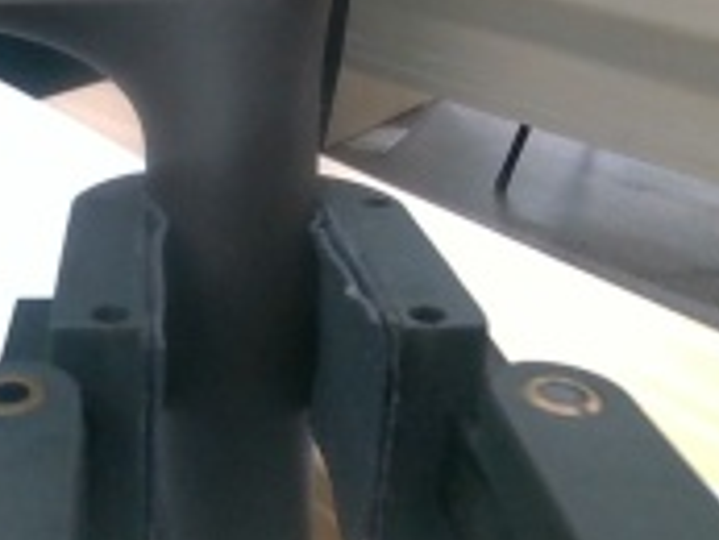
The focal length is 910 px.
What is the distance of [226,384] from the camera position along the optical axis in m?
0.094

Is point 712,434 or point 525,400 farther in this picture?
point 712,434

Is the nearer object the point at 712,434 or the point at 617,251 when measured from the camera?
the point at 712,434

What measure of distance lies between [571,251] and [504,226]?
128 mm

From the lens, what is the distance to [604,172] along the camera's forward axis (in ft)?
6.464

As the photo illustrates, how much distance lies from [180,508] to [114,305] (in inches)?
1.30

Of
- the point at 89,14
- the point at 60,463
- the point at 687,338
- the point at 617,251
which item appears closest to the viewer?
the point at 60,463

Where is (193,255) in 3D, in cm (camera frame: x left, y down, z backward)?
(1.6, -0.1, -8.8)

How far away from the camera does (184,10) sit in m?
0.081

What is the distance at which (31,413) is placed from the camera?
2.52 inches

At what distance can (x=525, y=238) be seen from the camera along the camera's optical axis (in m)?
1.733

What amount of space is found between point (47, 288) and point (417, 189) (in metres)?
1.593

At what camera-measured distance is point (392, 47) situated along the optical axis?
1.662 metres

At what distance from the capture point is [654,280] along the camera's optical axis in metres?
1.639

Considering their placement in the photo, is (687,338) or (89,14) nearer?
(89,14)

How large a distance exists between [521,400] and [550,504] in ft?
0.035

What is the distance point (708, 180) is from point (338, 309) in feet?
4.568

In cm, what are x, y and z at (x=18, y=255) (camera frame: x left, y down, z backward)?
(12.8, -0.5, -32.4)

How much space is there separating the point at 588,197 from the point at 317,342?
1842 millimetres

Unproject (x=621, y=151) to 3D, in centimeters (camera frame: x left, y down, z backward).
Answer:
(-37.6, -18.1, -145.8)

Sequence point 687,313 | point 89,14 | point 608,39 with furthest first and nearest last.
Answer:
point 687,313 → point 608,39 → point 89,14

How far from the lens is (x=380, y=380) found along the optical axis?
0.077 metres

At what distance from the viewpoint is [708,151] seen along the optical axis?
137.3cm
